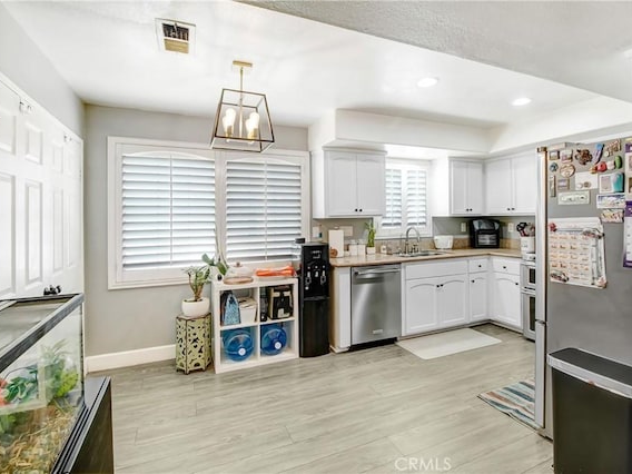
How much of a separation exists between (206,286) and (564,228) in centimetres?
316

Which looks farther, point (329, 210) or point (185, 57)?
point (329, 210)

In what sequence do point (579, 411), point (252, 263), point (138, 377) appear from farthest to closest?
point (252, 263) > point (138, 377) > point (579, 411)

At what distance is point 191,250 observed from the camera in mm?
3476

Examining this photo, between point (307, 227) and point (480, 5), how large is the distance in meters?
2.86

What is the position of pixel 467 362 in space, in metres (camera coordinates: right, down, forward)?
(1.48, 1.22, 3.20)

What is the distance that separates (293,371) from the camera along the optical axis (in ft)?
10.2

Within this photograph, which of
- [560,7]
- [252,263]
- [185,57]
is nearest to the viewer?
[560,7]

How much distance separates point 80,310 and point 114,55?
1798 millimetres

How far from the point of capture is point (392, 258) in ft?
12.5

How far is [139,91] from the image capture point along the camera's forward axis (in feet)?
9.37

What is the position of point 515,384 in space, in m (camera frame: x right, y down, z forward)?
(1.67, 1.23, 2.74)

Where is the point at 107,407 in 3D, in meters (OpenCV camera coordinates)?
(-0.89, 0.73, 1.44)

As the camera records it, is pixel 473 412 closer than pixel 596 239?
No

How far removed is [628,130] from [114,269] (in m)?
5.04

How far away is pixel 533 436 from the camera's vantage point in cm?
209

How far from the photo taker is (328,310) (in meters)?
3.57

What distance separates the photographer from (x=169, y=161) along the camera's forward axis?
11.1ft

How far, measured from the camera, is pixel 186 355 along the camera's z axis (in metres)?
3.07

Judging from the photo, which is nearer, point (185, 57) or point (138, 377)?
point (185, 57)

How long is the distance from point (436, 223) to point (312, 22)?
358 centimetres

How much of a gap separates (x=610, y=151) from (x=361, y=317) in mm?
2530

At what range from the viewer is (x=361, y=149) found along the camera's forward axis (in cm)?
386
